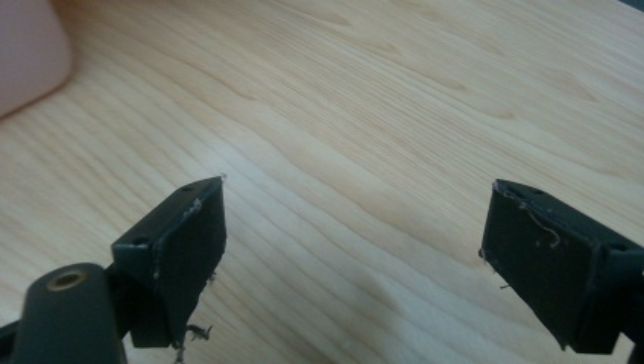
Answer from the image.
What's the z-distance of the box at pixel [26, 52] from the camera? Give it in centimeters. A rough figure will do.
13 centimetres

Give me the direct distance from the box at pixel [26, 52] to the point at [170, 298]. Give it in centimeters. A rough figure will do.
13 centimetres

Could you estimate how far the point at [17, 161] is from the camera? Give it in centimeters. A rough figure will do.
12 centimetres

